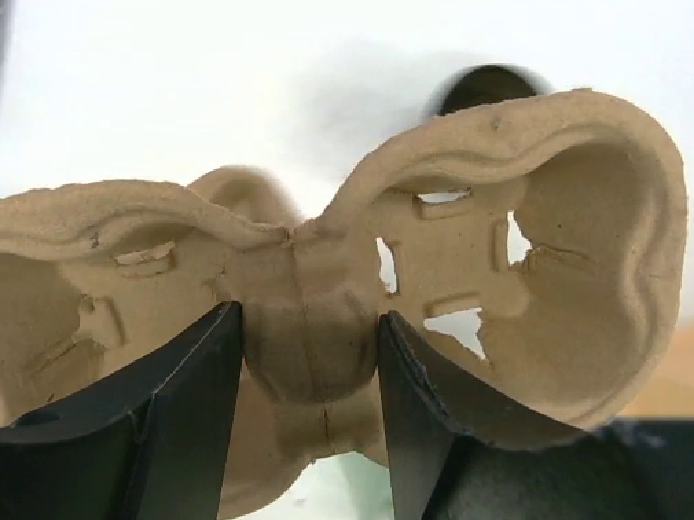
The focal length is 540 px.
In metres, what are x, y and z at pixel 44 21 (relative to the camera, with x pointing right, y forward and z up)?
(-0.243, 0.419, 0.191)

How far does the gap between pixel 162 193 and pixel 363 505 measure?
1.312 feet

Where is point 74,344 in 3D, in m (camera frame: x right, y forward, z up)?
(-0.087, 0.169, -0.027)

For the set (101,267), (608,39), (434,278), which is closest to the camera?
(101,267)

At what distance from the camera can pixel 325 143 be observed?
44.8cm

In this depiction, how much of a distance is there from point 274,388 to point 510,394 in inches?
3.14

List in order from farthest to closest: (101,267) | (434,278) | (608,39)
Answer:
(608,39) > (434,278) > (101,267)

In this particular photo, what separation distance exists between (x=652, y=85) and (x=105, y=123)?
18.57 inches

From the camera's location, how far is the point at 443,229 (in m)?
0.178

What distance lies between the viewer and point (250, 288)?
0.456 feet

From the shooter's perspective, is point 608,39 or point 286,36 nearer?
point 286,36

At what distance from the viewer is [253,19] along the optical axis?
0.440 meters

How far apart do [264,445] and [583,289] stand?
0.352 ft

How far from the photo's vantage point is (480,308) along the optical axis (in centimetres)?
19.0

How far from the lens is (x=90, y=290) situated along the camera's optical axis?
0.542 ft

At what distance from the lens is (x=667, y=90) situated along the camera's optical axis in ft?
1.597

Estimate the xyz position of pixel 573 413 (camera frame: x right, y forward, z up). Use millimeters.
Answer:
(70, 169, -47)

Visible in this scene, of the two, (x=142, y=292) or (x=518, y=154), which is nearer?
(x=518, y=154)

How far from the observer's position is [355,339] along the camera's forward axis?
0.141 metres

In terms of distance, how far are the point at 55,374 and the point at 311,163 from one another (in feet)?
1.032

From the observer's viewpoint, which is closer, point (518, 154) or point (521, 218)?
point (518, 154)

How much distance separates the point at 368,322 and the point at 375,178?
0.038 meters

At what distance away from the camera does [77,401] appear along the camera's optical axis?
0.081 m
